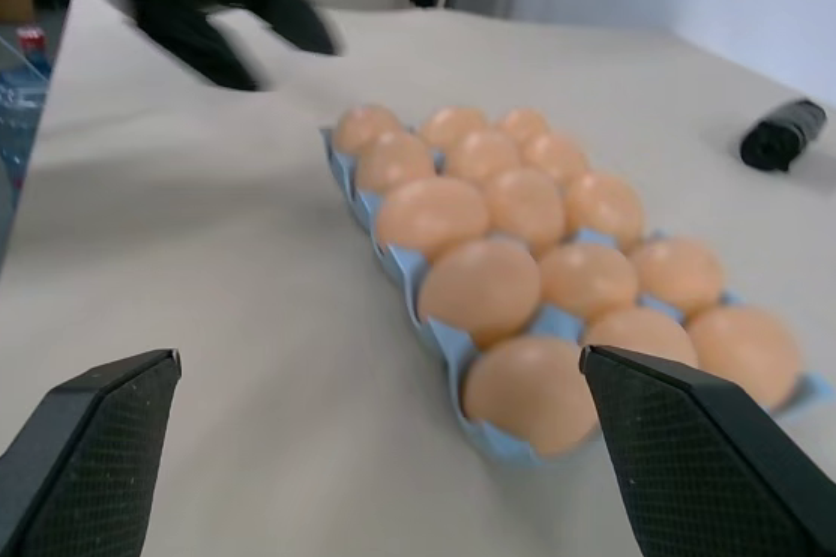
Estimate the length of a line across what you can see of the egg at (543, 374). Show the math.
Actual span ~ 3.4 cm
Edge pixels: (512, 434), (562, 340)
Apparent span = sqrt((562 - 512)**2 + (434 - 340)**2) = 106 px
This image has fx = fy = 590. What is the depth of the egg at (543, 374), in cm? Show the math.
Distance = focal length * actual span / apparent span = 590 * 3.4 / 106 = 18.9 cm
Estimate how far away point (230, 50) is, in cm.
27.3
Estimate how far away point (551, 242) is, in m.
0.264
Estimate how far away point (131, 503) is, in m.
0.079
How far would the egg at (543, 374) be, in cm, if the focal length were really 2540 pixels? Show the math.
Distance = focal length * actual span / apparent span = 2540 * 3.4 / 106 = 81.5 cm
